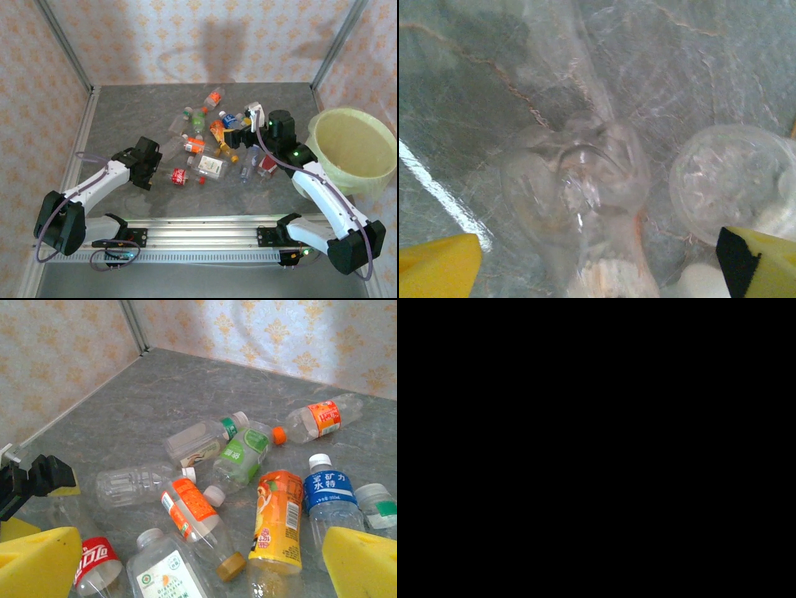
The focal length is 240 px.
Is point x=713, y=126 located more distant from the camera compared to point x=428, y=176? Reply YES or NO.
YES
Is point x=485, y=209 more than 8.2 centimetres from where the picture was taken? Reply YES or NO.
YES
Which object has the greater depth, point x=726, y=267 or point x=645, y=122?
point x=645, y=122
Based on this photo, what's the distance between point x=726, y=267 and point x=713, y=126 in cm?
around 10.9 centimetres
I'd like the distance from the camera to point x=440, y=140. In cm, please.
around 11.2 centimetres
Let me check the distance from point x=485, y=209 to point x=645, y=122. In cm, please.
around 10.5 centimetres
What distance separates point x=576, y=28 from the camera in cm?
around 11.5 centimetres
